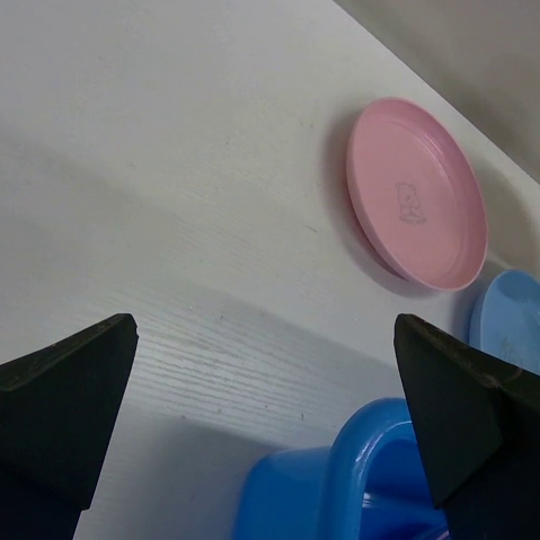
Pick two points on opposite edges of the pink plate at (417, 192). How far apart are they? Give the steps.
Actual size: about 19.8 cm
Edge pixels: (369, 104), (462, 289)
Size in the image = sqrt((462 - 369)^2 + (289 - 104)^2) = 207 px
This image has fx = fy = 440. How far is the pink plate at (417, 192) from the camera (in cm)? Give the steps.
Depth = focal length * actual size / size in the image = 440 * 19.8 / 207 = 42.1 cm
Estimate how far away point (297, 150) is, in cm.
37.6
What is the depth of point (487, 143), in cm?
58.1
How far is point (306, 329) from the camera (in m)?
0.334
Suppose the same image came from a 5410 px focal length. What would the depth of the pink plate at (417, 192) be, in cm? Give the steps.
Depth = focal length * actual size / size in the image = 5410 * 19.8 / 207 = 517.5 cm
